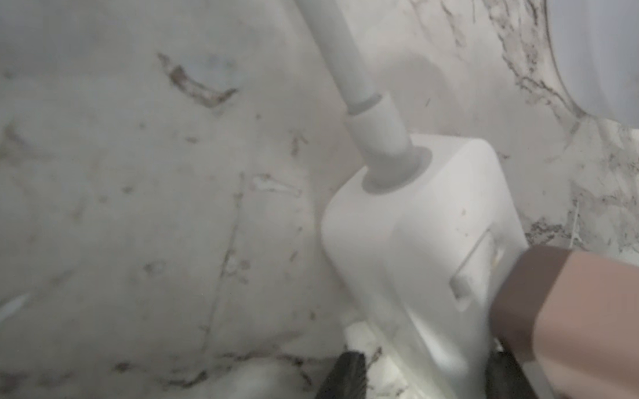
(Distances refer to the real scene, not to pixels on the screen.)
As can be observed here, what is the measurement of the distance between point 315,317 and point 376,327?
16 millimetres

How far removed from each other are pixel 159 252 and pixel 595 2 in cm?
14.0

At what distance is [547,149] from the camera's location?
14.2 cm

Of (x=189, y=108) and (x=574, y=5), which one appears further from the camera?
(x=574, y=5)

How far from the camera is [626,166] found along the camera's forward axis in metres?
0.18

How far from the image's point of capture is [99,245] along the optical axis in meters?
0.08

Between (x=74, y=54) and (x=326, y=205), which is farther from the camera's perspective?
(x=326, y=205)

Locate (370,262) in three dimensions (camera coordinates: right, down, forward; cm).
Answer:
(1.1, 1.1, 7.9)

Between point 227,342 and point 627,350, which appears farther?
point 227,342

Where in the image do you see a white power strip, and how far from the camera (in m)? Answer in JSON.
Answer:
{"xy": [417, 251], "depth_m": 0.076}

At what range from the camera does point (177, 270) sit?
3.32 inches

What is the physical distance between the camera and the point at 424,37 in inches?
4.10

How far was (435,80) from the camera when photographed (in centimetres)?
10.8

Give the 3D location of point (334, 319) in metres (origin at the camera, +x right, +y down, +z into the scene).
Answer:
(0.005, 0.027, 0.103)

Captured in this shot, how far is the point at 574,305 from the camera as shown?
74mm

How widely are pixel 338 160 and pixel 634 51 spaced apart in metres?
0.10

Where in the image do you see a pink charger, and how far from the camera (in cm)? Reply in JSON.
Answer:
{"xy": [617, 334], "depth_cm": 6.6}

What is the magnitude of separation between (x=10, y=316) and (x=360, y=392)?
0.213 ft

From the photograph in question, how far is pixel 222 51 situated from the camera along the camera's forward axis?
0.08 m
